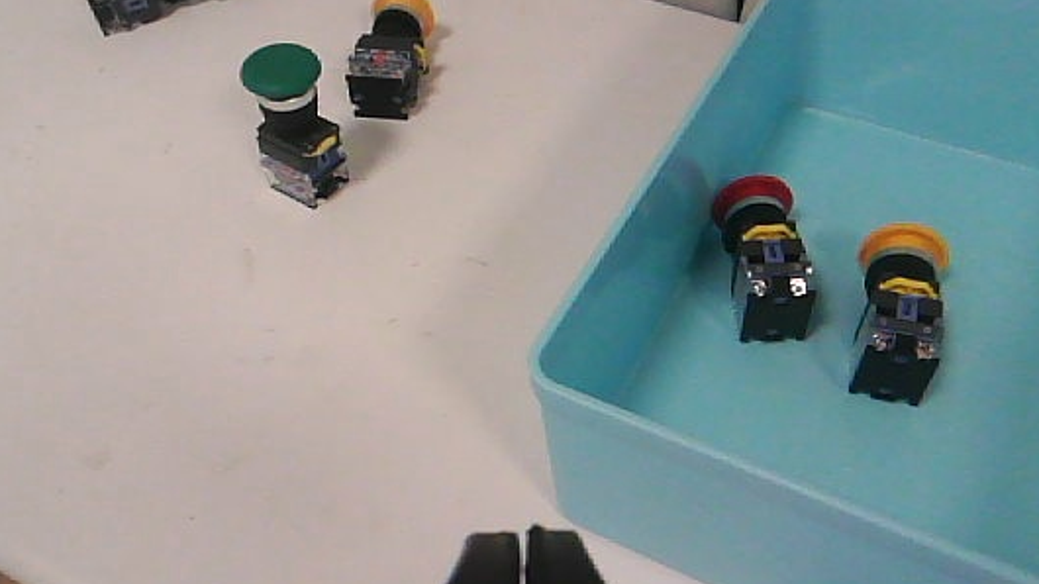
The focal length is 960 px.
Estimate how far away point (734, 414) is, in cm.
43.8
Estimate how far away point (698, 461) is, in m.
0.307
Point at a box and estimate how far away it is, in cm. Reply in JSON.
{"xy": [920, 57], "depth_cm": 51.0}
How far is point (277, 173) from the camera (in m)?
0.517
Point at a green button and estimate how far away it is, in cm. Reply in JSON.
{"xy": [279, 73], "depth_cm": 47.3}
